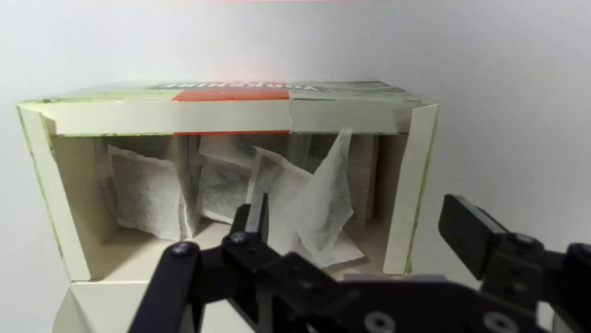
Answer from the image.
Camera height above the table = 31.3 centimetres.
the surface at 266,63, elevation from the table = 0.0 centimetres.
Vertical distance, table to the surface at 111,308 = 11.9 centimetres.
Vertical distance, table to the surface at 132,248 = 7.8 centimetres.
